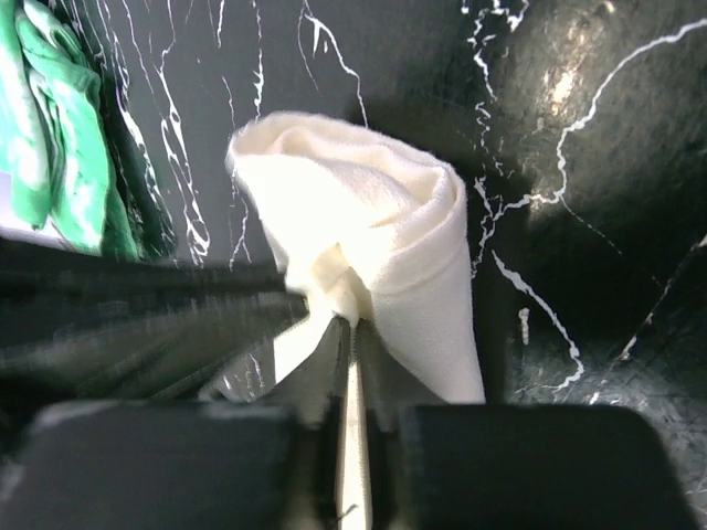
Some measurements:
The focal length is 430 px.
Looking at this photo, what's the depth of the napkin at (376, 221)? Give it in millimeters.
108 millimeters

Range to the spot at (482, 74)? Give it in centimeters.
10 centimeters

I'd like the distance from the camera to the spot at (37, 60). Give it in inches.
10 inches

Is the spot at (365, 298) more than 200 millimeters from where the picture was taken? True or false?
False

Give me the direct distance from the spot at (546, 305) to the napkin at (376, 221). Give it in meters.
0.05 meters

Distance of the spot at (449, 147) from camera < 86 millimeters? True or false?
False

